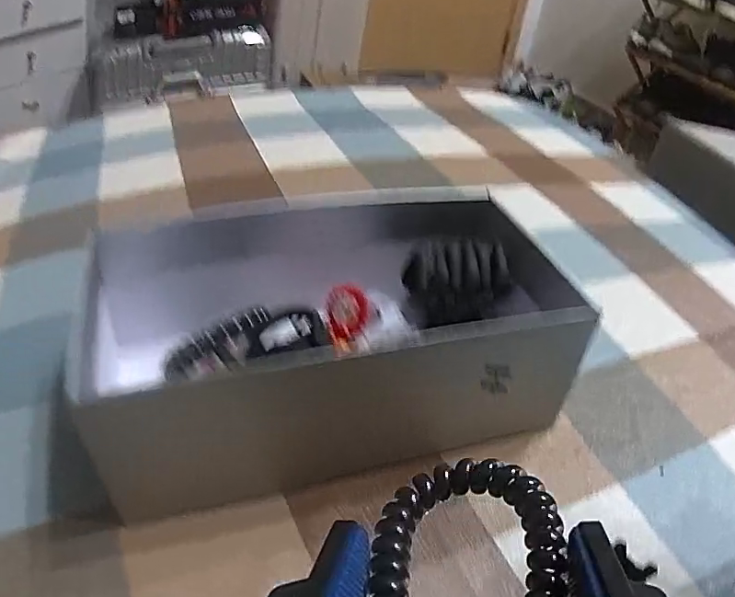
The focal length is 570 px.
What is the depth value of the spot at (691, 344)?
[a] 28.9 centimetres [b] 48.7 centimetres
[a] 28.9 centimetres
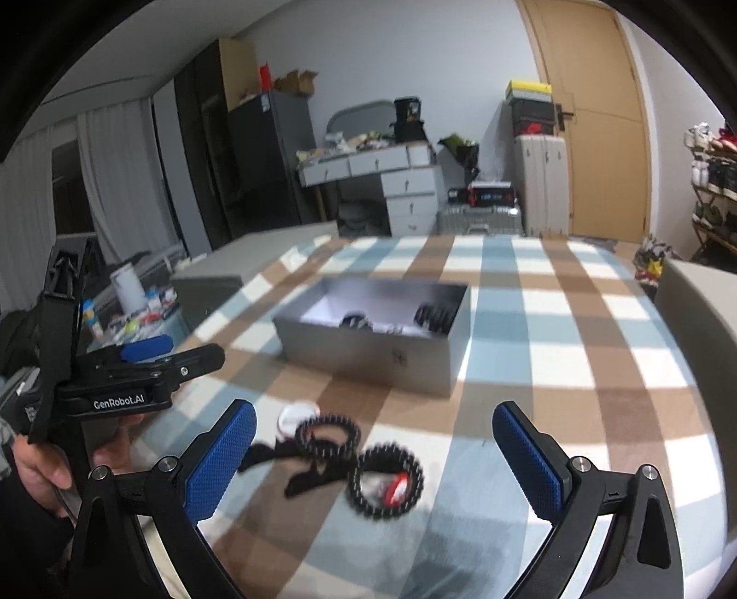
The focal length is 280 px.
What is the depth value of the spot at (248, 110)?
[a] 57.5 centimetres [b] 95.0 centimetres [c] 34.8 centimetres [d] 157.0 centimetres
[d] 157.0 centimetres
